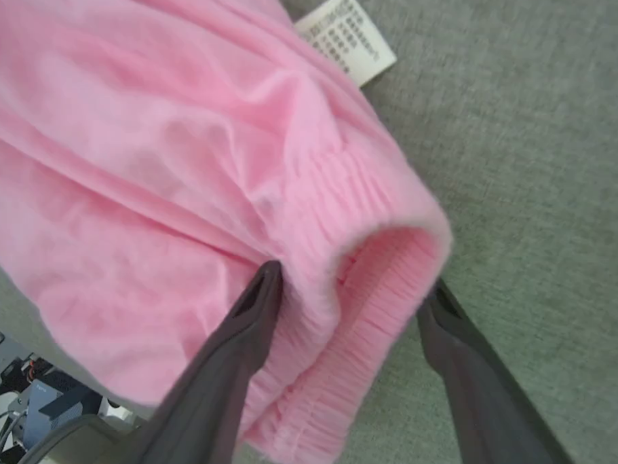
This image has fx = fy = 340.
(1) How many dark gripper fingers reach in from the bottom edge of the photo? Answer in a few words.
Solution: Two gripper fingers
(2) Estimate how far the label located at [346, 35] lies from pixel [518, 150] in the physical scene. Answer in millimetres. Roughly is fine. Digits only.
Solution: 59
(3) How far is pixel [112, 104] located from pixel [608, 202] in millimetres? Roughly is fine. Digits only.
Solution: 148
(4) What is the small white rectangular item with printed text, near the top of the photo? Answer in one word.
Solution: Label
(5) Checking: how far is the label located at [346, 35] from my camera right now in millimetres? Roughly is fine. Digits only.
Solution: 96
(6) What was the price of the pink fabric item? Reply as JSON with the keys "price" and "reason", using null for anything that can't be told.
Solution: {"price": null, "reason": "The photo can't show what the pink fabric item cost."}
